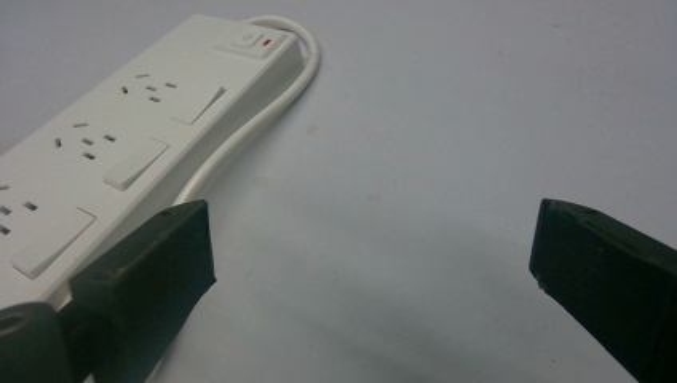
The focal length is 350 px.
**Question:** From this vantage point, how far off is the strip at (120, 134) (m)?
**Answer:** Around 0.17 m.

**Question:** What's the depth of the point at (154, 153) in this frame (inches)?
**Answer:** Around 6 in.

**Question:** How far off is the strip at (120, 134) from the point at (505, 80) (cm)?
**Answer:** Around 22 cm.

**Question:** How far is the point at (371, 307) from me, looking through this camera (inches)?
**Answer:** Around 5 in.

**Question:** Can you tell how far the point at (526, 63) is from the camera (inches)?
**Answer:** Around 9 in.

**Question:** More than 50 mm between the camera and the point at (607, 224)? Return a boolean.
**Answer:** True

